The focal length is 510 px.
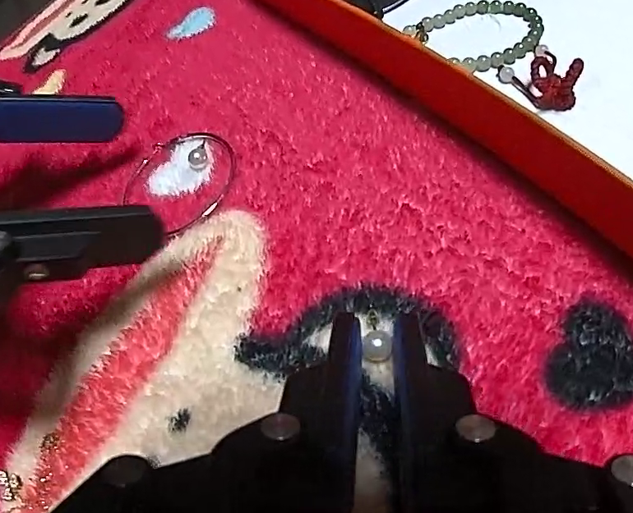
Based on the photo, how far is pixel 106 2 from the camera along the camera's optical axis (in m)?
0.319

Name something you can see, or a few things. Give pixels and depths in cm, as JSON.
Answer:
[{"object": "red knot charm", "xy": [556, 80], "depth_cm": 15.6}]

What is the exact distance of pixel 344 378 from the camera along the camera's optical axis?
3.87 inches

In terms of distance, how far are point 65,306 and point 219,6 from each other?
185 millimetres

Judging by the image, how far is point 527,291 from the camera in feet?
0.421

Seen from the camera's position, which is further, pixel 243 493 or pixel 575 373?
pixel 575 373

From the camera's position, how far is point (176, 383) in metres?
0.141

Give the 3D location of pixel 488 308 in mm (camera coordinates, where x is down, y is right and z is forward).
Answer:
(14, 45, 129)

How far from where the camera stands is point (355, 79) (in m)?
0.190

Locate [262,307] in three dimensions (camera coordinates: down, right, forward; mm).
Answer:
(15, -16, 147)

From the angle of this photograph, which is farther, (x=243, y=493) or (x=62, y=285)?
(x=62, y=285)

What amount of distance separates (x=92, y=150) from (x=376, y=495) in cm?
18.7

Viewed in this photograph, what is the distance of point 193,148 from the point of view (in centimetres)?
18.8

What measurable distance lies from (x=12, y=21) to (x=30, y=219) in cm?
330.3

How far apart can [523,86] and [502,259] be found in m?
0.071

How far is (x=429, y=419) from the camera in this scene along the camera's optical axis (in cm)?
8.7

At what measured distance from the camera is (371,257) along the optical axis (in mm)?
147
